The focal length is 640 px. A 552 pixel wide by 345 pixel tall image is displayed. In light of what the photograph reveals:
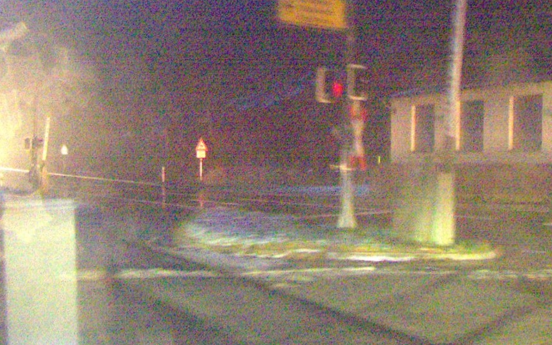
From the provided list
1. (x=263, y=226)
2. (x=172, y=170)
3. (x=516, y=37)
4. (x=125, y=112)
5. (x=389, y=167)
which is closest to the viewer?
(x=263, y=226)

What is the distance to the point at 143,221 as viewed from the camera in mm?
14906

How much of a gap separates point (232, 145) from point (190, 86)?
16.3ft

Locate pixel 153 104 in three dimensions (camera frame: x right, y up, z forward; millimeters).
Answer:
(-10771, 5653, 54704)

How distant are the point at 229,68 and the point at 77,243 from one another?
38456mm

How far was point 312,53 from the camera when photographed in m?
12.1

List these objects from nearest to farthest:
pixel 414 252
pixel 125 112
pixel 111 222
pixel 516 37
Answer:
pixel 414 252, pixel 111 222, pixel 516 37, pixel 125 112

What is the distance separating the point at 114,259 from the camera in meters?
8.98

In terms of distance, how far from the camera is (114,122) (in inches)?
2360

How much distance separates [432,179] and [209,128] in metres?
36.4

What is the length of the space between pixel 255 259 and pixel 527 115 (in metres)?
16.4

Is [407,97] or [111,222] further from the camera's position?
[407,97]

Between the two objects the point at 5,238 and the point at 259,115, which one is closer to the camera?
the point at 5,238

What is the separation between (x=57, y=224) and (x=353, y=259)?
7521 millimetres

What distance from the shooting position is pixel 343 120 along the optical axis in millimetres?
12391

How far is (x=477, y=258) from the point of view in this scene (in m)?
9.28

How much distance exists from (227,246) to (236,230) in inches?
22.1

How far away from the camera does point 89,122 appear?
70529mm

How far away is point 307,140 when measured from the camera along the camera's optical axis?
41.4 meters

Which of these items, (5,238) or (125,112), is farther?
(125,112)

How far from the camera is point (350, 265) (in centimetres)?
878

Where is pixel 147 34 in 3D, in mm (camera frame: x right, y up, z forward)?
(-8817, 9056, 42653)

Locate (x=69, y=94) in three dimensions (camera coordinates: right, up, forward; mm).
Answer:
(-23337, 8422, 69566)
